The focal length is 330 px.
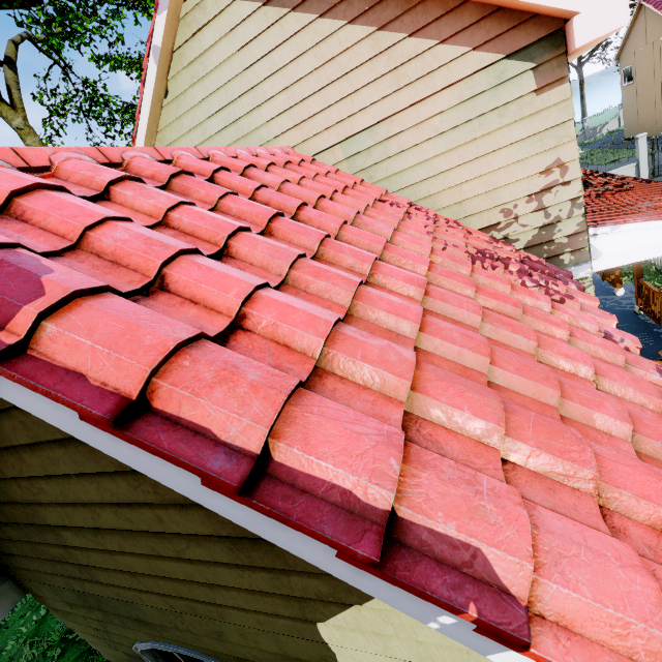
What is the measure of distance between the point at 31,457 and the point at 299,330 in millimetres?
1924

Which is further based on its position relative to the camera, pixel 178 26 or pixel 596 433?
pixel 178 26

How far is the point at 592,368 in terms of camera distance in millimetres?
2268

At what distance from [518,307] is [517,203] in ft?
9.76

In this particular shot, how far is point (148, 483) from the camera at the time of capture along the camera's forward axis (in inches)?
67.9

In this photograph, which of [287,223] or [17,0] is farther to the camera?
[17,0]

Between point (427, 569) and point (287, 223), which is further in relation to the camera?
point (287, 223)

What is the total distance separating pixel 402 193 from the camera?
5293mm

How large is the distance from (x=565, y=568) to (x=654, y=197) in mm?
7323

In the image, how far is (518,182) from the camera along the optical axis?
4.78m

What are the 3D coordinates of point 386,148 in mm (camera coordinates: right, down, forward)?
(846, -2790, 5059)

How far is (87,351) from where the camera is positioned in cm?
105

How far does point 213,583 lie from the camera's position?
2123mm

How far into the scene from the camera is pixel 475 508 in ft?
3.37

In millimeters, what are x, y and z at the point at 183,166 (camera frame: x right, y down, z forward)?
(-1334, -1493, 2996)

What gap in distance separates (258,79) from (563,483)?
623cm

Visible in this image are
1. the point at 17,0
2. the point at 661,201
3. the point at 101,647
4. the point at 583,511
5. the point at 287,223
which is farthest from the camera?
the point at 17,0

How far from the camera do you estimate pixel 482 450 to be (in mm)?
1362

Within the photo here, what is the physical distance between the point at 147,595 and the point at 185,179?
3.29 metres

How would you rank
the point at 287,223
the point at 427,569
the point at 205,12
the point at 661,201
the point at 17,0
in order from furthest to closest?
the point at 17,0
the point at 661,201
the point at 205,12
the point at 287,223
the point at 427,569

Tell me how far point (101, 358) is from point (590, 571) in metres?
1.63

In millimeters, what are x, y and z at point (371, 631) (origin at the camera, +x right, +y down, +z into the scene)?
(216, 1590, 1752)

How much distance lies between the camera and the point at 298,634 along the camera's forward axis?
2074 millimetres
